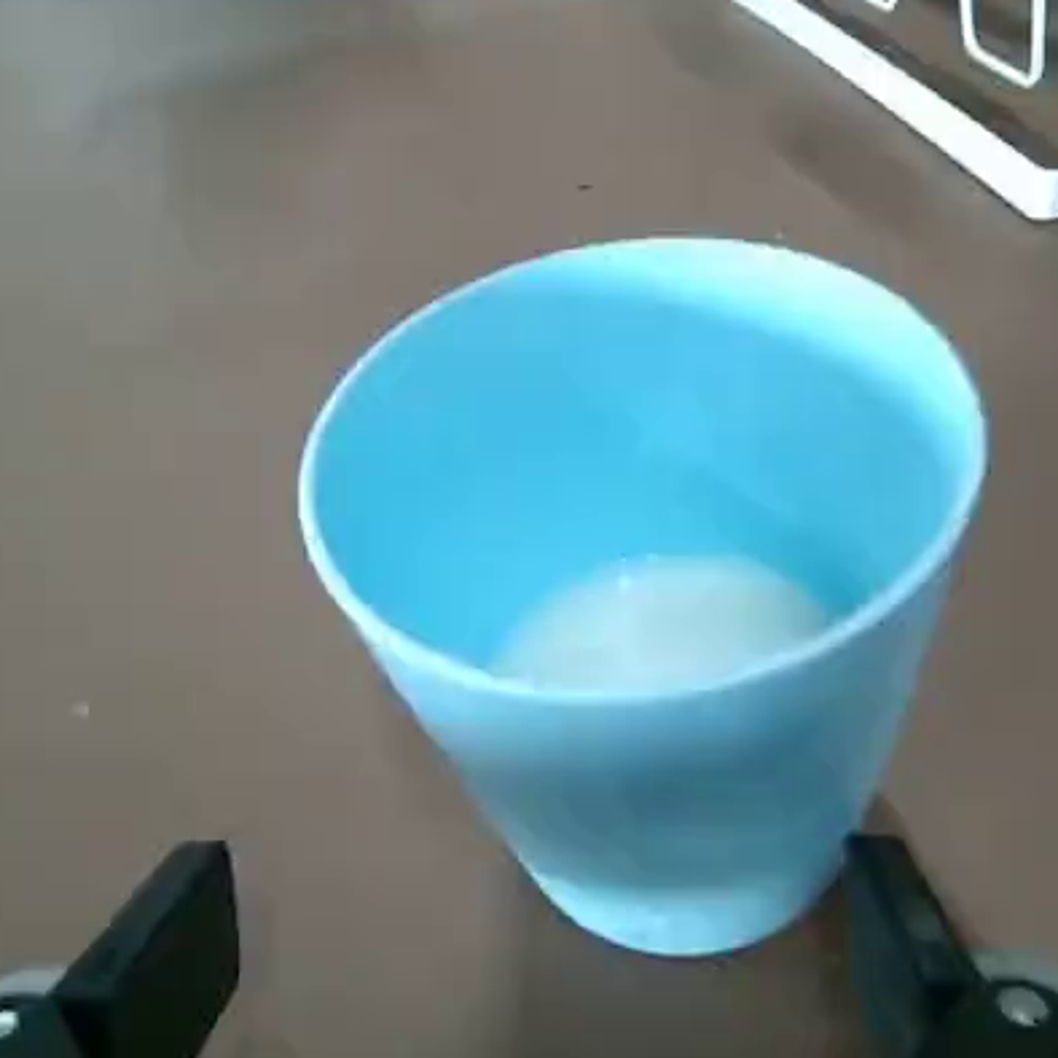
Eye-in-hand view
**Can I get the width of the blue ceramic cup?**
Something like 3.0 in.

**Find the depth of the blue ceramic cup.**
About 6.9 in.

